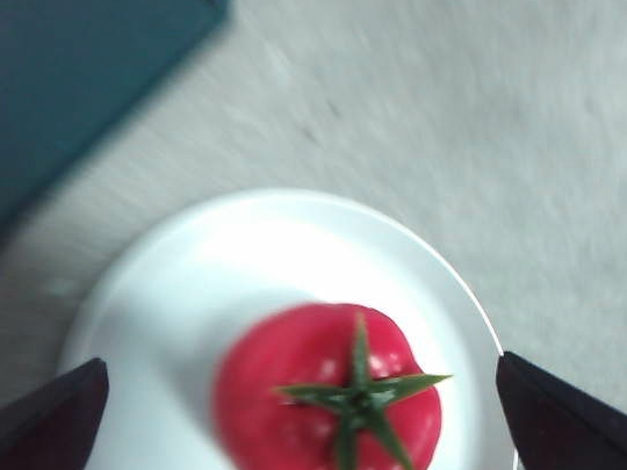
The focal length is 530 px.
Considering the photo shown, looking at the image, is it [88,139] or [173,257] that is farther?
[88,139]

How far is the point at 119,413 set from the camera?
215mm

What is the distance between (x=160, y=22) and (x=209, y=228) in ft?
0.44

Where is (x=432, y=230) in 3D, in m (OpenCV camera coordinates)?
(0.064, -0.002, 0.284)

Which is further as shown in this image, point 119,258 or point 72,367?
point 119,258

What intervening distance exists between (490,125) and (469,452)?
0.19 m

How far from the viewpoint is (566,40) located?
1.196ft

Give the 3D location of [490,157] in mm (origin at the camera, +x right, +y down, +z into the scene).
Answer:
(103, -45, 312)

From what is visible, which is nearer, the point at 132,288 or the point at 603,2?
the point at 132,288

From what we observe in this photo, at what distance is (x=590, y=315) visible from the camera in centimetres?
28.1

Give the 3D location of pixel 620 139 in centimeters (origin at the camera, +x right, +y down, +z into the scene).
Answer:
(19.2, -6.0, 33.7)

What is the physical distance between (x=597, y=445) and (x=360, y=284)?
0.17 m

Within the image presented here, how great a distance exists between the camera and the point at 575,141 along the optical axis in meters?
0.33

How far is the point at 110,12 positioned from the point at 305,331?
0.749 feet

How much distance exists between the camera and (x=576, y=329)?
0.28 meters

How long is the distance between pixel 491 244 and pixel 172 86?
194 millimetres

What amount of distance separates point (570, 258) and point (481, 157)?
75 millimetres

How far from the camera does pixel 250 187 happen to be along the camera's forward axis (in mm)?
274

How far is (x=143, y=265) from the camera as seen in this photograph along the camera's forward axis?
0.23 meters

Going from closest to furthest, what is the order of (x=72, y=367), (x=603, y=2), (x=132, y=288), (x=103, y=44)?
1. (x=72, y=367)
2. (x=132, y=288)
3. (x=103, y=44)
4. (x=603, y=2)

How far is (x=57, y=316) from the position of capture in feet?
0.76

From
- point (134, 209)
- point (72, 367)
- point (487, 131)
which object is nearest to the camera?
point (72, 367)

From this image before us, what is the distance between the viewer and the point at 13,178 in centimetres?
24.6
